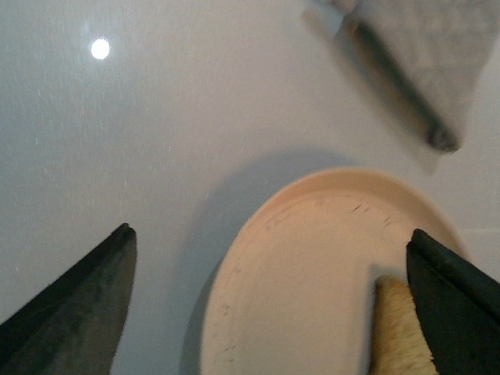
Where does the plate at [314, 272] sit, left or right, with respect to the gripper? right
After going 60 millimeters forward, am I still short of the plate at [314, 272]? yes
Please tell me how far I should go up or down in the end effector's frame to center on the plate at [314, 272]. down 131 millimeters
